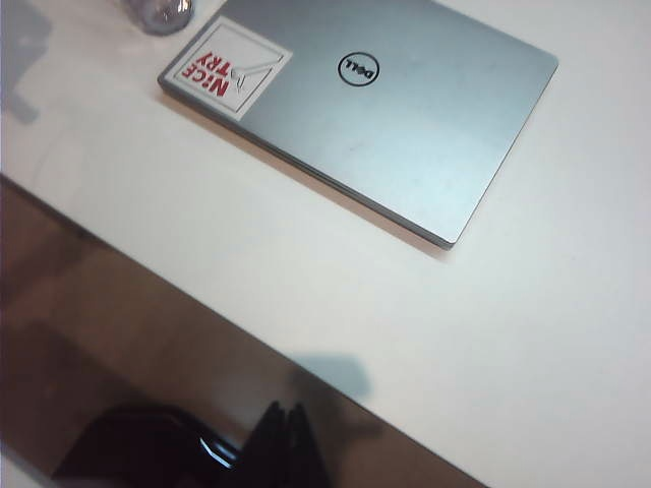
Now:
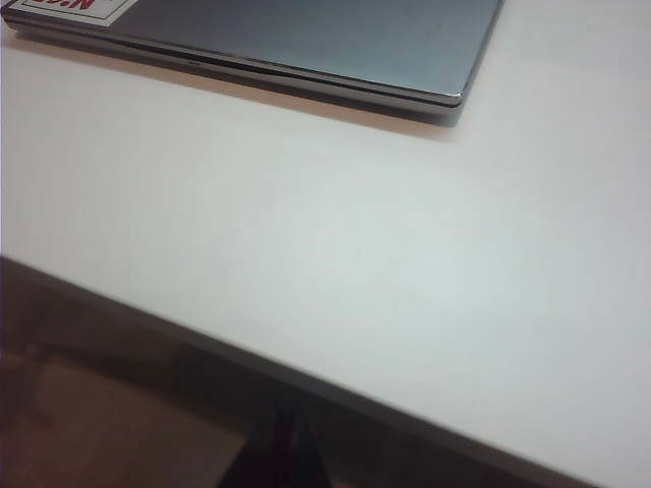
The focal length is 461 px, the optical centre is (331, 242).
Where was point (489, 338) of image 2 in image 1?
[431, 392]
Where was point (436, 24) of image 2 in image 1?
[454, 176]
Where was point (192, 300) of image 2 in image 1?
[283, 338]
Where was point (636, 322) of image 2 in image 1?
[504, 399]
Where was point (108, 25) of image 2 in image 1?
[238, 120]
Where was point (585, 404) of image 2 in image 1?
[465, 434]
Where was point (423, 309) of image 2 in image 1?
[402, 369]
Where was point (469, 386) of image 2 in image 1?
[414, 414]
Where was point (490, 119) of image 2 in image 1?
[471, 250]
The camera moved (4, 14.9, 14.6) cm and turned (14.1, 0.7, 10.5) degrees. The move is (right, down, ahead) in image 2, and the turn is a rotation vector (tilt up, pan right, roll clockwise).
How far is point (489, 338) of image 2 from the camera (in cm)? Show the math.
Match in image 1: (431, 392)
Lens distortion: small
Without the rotation = (431, 392) rotated by (-14.1, -0.7, -10.5) degrees = (476, 506)
Parallax in y = 506 - 338 = 168 px
Pixels from centre = 506 - 242 = 264 px
Depth = (focal length × move down - pixels from centre × move ahead) / parallax = (461 × 14.9 - 264 × 14.6) / 168 = (6868.9 - 3854.4) / 168 = 3014.5 / 168 = 17.9 cm
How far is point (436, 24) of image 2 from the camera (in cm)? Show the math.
Match in image 1: (454, 176)
Lens distortion: small
Without the rotation = (454, 176) rotated by (-14.1, -0.7, -10.5) degrees = (443, 269)
Parallax in y = 269 - 24 = 245 px
Pixels from centre = 269 - 242 = 27 px
Depth = (focal length × move down - pixels from centre × move ahead) / parallax = (461 × 14.9 - 27 × 14.6) / 245 = (6868.9 - 394.2) / 245 = 6474.7 / 245 = 26.4 cm
